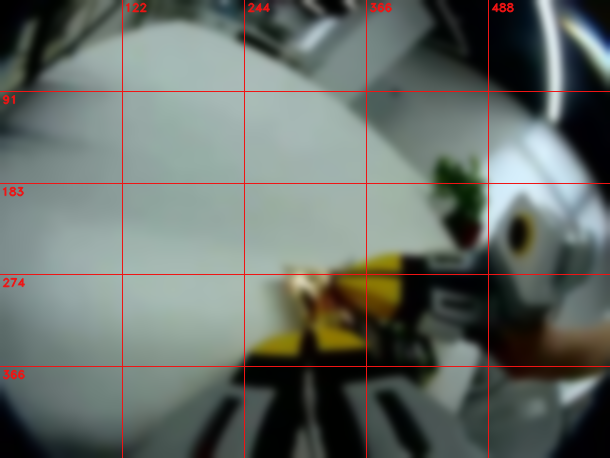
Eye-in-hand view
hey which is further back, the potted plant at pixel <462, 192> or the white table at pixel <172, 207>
The potted plant
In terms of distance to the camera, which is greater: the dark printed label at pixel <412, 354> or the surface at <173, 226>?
The dark printed label at pixel <412, 354>
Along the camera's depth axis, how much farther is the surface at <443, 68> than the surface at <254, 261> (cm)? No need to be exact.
199 cm
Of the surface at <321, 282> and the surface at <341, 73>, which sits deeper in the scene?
The surface at <341, 73>
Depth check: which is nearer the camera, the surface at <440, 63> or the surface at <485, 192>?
The surface at <485, 192>
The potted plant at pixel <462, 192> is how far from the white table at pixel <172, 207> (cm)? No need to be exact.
107 cm
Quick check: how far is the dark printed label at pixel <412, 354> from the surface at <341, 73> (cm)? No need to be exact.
302 cm
